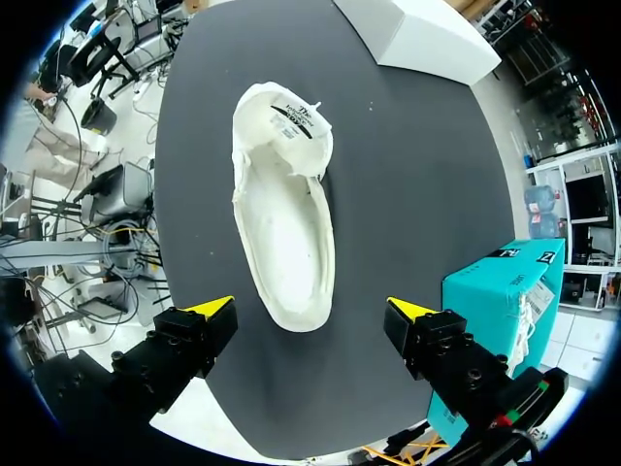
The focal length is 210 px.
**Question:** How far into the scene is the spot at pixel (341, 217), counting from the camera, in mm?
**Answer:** 264mm

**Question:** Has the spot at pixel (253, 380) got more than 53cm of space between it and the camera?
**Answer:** no

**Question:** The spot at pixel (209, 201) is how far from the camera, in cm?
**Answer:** 24.7cm

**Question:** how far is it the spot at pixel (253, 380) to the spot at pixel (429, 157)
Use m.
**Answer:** 0.450m

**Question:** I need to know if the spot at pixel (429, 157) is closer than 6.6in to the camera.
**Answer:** no

